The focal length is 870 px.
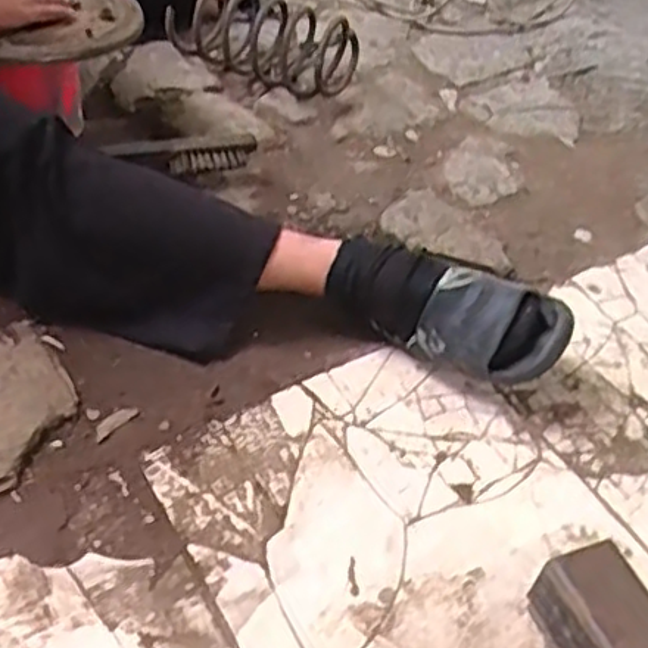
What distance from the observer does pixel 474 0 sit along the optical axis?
163.2 centimetres

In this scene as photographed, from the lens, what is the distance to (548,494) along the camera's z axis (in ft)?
2.990

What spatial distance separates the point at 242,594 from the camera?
801 millimetres

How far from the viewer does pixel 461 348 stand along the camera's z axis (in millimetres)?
957

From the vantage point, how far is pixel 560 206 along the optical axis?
1.230m

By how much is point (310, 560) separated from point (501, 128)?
813 millimetres

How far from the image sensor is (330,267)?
96.0cm

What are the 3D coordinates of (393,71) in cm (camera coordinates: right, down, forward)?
(11.7, -42.4, 144.9)

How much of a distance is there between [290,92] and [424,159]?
25.0 cm

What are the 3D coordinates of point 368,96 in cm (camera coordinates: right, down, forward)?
(7.2, -36.6, 138.8)

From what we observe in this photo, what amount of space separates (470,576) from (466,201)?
21.21 inches

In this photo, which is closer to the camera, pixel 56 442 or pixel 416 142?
pixel 56 442

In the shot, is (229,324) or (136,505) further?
(229,324)

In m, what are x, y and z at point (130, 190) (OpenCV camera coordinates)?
(-0.213, -0.146, 0.941)

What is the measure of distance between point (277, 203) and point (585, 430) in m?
0.497

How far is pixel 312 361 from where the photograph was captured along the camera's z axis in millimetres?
999

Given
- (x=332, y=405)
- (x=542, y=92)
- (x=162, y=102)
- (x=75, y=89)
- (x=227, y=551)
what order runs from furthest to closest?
(x=542, y=92)
(x=162, y=102)
(x=75, y=89)
(x=332, y=405)
(x=227, y=551)

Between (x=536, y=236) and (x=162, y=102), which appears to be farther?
(x=162, y=102)

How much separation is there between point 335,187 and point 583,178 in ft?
1.254

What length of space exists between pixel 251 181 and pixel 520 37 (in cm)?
66.4

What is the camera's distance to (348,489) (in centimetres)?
89.2

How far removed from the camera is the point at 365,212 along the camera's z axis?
1.175 metres

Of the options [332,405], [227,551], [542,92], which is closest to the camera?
[227,551]
